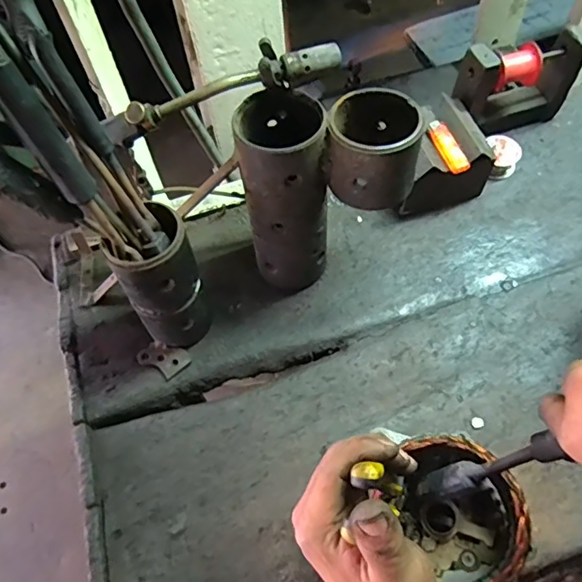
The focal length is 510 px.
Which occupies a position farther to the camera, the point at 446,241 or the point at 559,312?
the point at 446,241

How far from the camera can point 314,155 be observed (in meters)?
0.478

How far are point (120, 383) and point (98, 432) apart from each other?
0.194 ft

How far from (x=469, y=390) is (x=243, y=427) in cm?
25.9

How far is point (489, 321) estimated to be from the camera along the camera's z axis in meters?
0.617

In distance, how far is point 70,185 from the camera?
1.372 feet

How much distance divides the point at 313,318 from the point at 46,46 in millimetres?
390

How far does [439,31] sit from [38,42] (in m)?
1.538

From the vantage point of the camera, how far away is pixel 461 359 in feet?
1.962

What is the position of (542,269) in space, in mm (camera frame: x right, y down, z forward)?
(319, -28, 651)

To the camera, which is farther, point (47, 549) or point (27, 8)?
point (47, 549)

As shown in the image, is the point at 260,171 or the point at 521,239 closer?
the point at 260,171

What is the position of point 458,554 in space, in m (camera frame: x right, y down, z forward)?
(0.152, 0.239, 0.465)

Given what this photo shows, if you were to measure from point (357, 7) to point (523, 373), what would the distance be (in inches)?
95.49

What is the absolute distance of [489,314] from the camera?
622 mm

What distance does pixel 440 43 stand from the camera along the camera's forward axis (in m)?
1.605

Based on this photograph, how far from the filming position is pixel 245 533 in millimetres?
523

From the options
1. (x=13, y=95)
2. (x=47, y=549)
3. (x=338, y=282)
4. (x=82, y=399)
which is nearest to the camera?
(x=13, y=95)

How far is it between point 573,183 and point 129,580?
73.8 cm

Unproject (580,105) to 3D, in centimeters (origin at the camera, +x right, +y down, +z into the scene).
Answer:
(44.8, -28.8, 79.6)

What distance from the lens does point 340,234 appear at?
0.694 m

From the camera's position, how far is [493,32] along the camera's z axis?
1.226 m

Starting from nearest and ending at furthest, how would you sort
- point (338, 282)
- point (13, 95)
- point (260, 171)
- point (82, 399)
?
point (13, 95)
point (260, 171)
point (82, 399)
point (338, 282)
